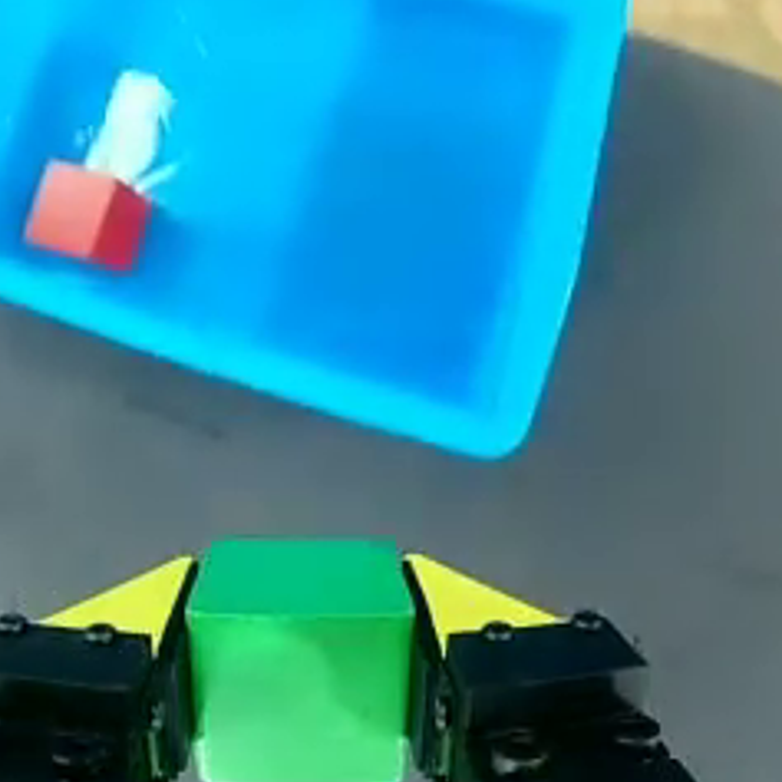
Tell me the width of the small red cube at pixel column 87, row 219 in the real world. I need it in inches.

1.1 in

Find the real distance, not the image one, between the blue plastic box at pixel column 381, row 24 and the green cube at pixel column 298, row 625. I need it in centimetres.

21.1 cm

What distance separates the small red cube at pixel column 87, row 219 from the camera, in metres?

0.219 m

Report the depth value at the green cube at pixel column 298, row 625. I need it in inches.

4.0 in

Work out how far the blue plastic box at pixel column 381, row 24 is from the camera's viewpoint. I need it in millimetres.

242 mm

